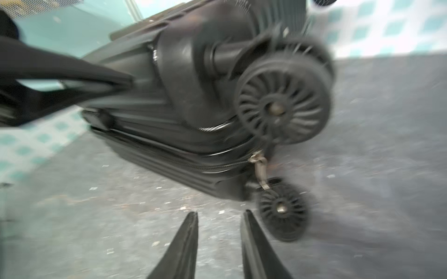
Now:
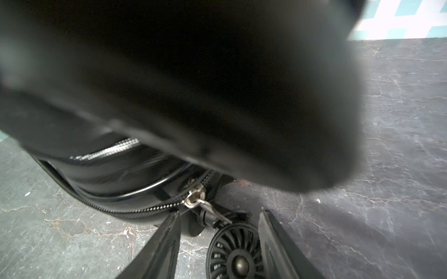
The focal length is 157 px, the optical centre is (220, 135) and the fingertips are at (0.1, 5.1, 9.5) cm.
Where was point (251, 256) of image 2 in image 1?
[287, 203]
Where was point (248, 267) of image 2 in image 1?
[287, 208]
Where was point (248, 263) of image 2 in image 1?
[286, 207]
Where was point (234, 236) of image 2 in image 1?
[275, 191]
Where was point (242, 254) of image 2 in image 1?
[281, 202]
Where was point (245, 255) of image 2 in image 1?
[283, 202]
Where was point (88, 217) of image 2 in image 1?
[150, 200]
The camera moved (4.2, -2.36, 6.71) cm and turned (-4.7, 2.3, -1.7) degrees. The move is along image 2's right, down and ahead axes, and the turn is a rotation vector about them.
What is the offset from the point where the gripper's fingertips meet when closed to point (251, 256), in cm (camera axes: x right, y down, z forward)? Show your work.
Same point in image 1: (287, 203)
Lens distortion: small
With the camera's turn undone = (287, 203) rotated by (4.7, -2.3, 1.7) degrees = (276, 189)
Disparity in y = 189 − 256 = -67 px
Pixels from centre = 189 − 135 = 54 px
Depth = (focal length × move down − pixels from centre × move ahead) / disparity = (157 × (-2.36) − 54 × 6.71) / (-67) = (-370.52 − 362.34) / (-67) = -732.86 / (-67) = 10.9 cm
Right of the camera ≈ 2.2 cm
Down from the camera ≈ 7.8 cm
From the fingertips = (right, down, depth) − fingertips = (2.2, 7.8, 10.9) − (0.1, 5.1, 9.5) = (2.1, 2.7, 1.4) cm
Between the fingers? no
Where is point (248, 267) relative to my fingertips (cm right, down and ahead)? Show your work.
Same point in image 1: (287, 208)
Lens distortion: small
With the camera's turn undone = (287, 208) rotated by (4.7, -2.3, 1.7) degrees = (276, 194)
Disparity in y = 194 − 267 = -73 px
Pixels from centre = 194 − 135 = 59 px
Depth = (focal length × move down − pixels from centre × move ahead) / disparity = (157 × (-2.36) − 59 × 6.71) / (-73) = (-370.52 − 395.89) / (-73) = -766.41 / (-73) = 10.5 cm
Right of the camera ≈ 1.9 cm
Down from the camera ≈ 8.2 cm
From the fingertips = (right, down, depth) − fingertips = (1.9, 8.2, 10.5) − (0.1, 5.1, 9.5) = (1.8, 3.1, 1.0) cm
Between the fingers? no
